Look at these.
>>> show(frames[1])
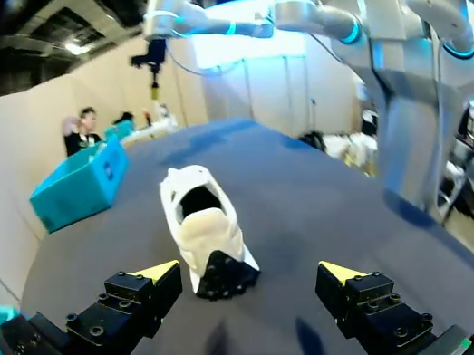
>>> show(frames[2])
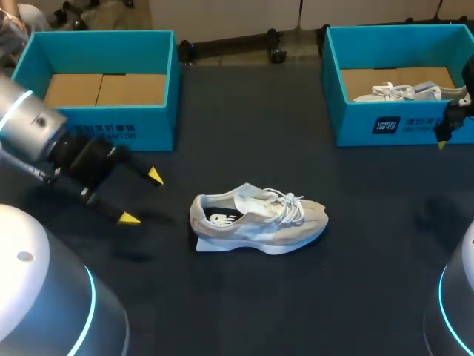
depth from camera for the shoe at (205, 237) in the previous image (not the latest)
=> Looks like 0.179 m.
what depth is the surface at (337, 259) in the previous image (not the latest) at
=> I'd say 0.229 m.
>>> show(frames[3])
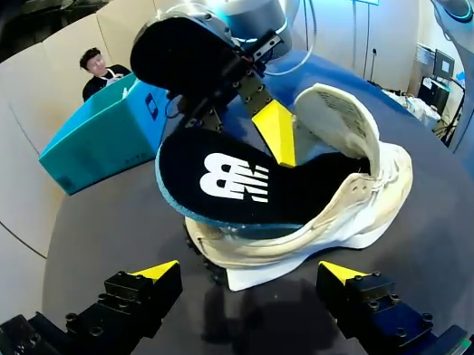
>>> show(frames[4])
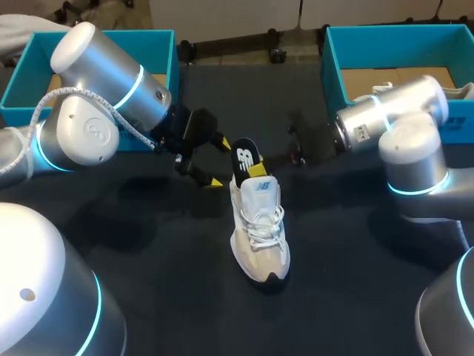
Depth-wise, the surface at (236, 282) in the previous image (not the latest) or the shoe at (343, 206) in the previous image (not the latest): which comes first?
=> The shoe at (343, 206) in the previous image (not the latest) is the nearer one.
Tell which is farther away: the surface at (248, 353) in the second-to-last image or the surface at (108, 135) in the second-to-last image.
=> The farther one is the surface at (108, 135) in the second-to-last image.
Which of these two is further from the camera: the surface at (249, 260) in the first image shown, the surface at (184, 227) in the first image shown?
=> Probably the surface at (249, 260) in the first image shown.
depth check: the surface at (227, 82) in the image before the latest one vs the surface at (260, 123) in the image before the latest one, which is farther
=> The surface at (227, 82) in the image before the latest one.
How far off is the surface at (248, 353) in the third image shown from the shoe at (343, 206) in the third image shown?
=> Looks like 0.165 m.
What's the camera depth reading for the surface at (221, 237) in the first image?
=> It's roughly 0.185 m from the lens.
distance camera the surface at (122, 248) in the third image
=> The surface at (122, 248) in the third image sits about 0.235 m away.
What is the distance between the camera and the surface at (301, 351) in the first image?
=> I'd say 0.131 m.
